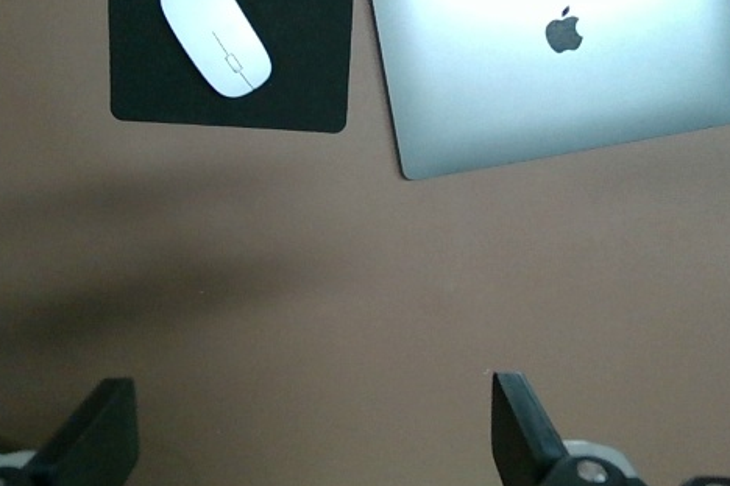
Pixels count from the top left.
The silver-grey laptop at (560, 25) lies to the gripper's right.
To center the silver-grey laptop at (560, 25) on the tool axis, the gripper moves 18.1 cm to the right and 14.5 cm up.
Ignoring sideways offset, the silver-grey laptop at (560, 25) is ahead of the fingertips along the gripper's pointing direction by 35.4 cm.
